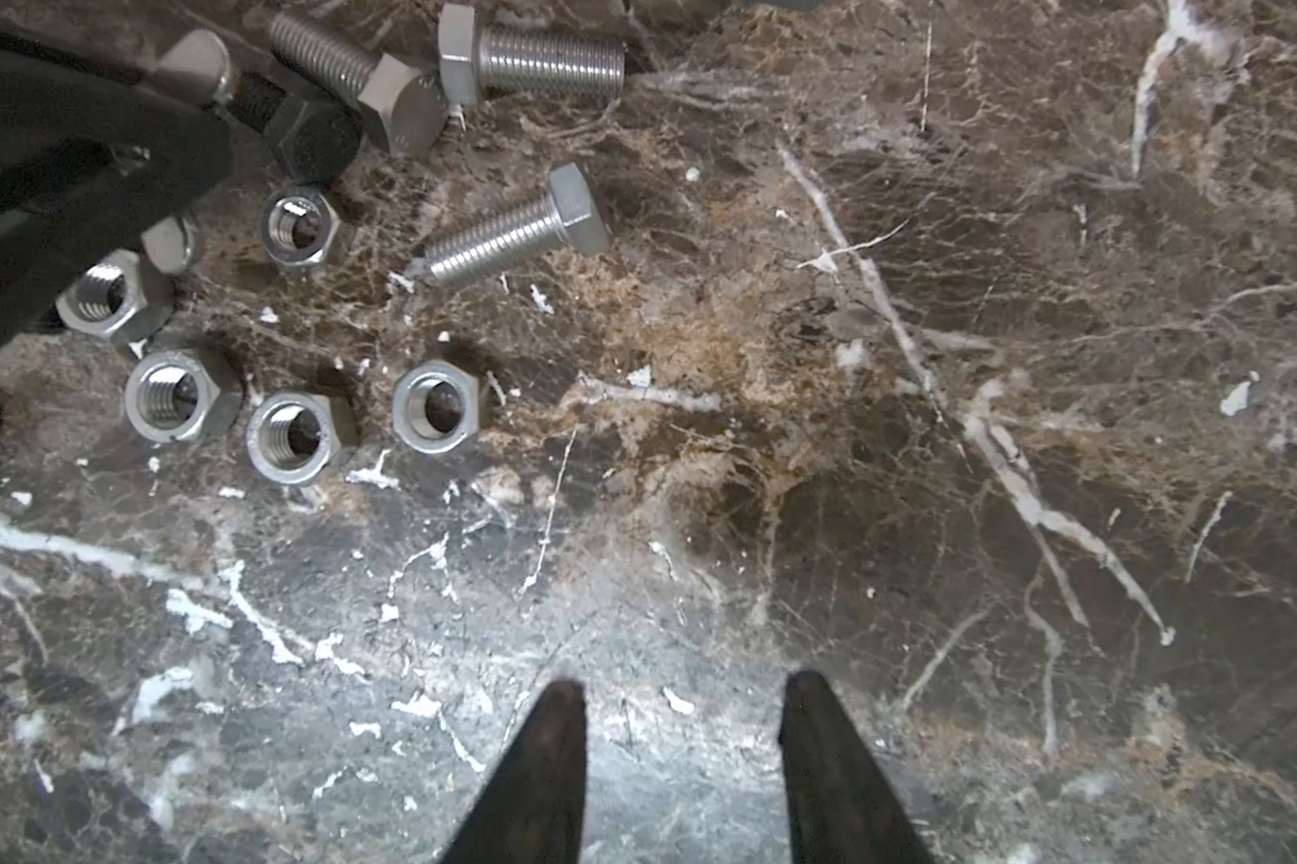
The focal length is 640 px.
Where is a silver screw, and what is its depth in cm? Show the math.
Position in the image: (556, 218)
Edge pixels: (426, 275), (594, 203)
Apparent span = sqrt((594 - 426)**2 + (275 - 203)**2) = 183 px
True span ~ 5.2 cm
Distance from the camera = focal length * true span / apparent span = 640 * 5.2 / 183 = 18.2 cm
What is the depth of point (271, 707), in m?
0.181
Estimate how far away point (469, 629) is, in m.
0.183
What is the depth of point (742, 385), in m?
0.188
